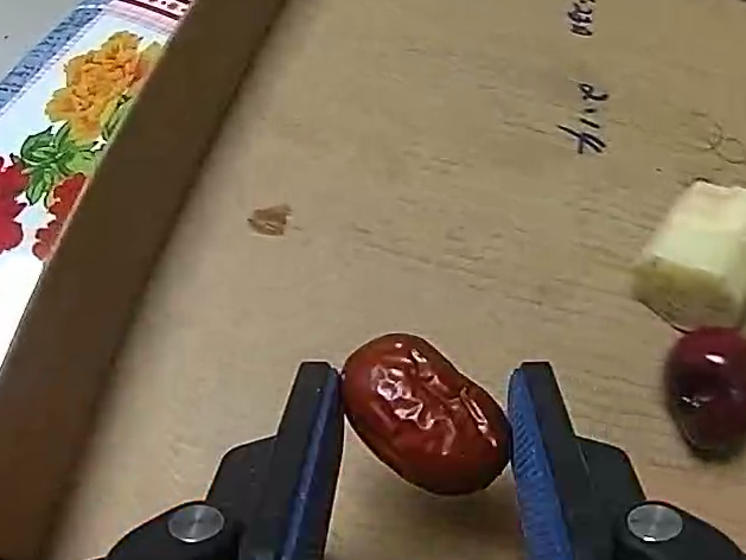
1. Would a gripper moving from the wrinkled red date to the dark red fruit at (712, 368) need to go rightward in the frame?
yes
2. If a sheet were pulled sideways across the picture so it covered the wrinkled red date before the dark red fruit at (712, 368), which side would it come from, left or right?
left
